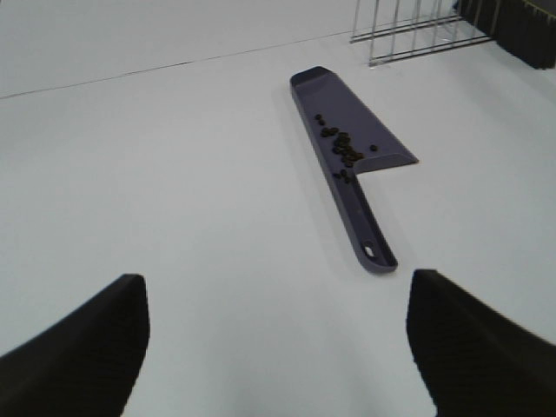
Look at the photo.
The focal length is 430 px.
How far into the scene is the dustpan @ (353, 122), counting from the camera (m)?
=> 0.566 meters
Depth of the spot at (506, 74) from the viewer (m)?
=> 0.621 meters
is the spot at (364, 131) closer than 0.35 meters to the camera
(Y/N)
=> N
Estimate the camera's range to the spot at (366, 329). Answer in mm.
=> 374 millimeters
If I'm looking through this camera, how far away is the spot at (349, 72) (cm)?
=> 64.5 centimeters
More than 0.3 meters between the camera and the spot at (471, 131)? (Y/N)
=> Y
